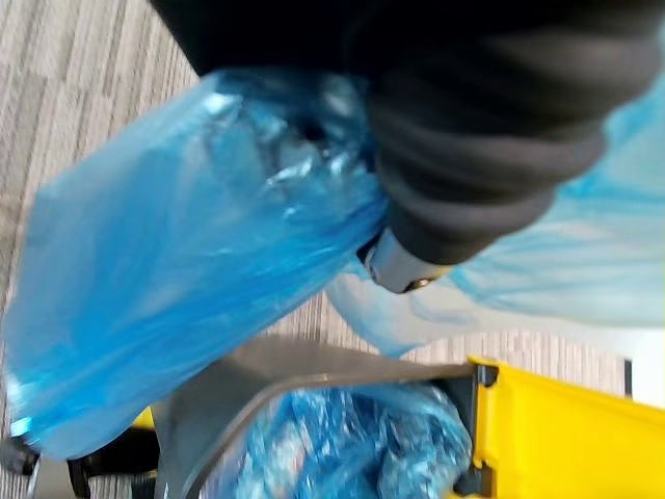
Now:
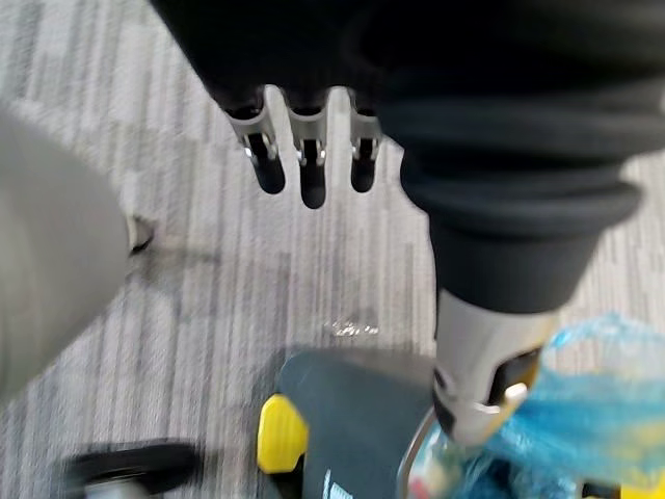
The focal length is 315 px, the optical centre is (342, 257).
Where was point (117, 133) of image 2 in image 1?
out of view
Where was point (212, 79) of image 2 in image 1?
on the gripper
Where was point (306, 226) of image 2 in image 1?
hidden
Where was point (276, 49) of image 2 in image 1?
on the gripper
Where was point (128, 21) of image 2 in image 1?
out of view
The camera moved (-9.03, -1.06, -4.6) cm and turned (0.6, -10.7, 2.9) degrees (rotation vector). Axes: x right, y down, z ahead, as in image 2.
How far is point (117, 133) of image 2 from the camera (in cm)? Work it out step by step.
In image 1: out of view, so can't triangulate
Depth ≈ 50.1 cm
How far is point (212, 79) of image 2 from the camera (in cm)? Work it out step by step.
In image 1: it moves with the camera, so can't triangulate
Depth ≈ 7.8 cm
